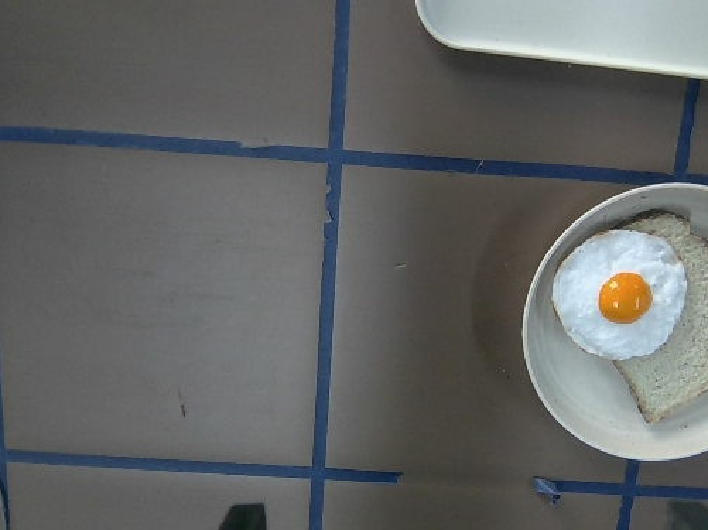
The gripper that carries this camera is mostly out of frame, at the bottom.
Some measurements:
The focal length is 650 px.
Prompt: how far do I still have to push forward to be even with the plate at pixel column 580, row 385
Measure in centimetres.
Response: 31.9 centimetres

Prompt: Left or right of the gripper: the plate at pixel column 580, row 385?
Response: right

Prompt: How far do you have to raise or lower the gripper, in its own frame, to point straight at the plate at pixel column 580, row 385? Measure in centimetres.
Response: down: 5.1 centimetres

